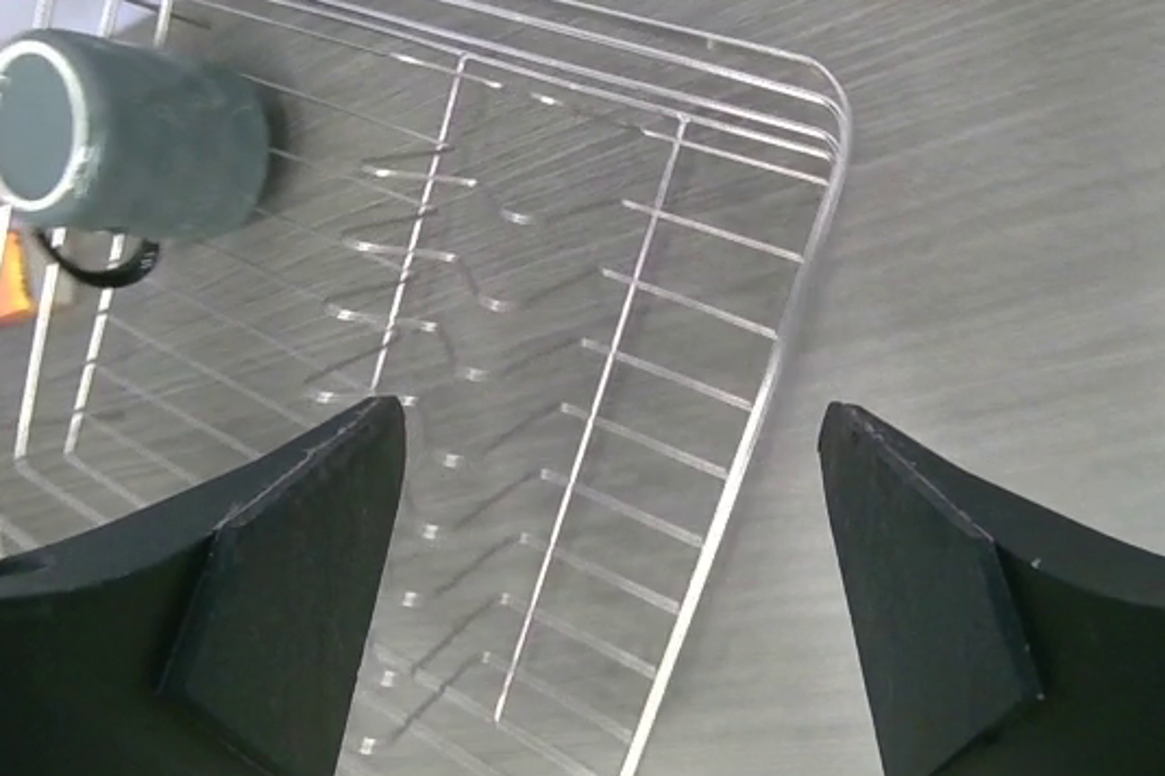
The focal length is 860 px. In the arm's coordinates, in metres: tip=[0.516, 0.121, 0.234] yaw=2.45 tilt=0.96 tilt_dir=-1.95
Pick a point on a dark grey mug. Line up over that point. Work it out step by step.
Dark grey mug: at (105, 134)
Going straight down, the gripper lands at: (829, 370)
Gap right in the image: about -0.271 m
Gap up in the image: about 0.095 m
Image right, in the arm's axes = (cos(yaw), sin(yaw)) = (cos(2.45), sin(2.45)) = (-0.770, 0.638)
Image up, in the arm's axes = (-sin(yaw), cos(yaw)) = (-0.638, -0.770)
Move = gap right * image right + gap up * image up = -0.271 * (-0.770, 0.638) + 0.095 * (-0.638, -0.770) = (0.148, -0.246) m
New position = tip + move = (0.516, 0.121) + (0.148, -0.246) = (0.664, -0.125) m
Distance to move = sqrt(0.148^2 + (-0.246)^2) = 0.287 m
Lined up already (within 0.02 m)? 0.287 >= 0.02, so no
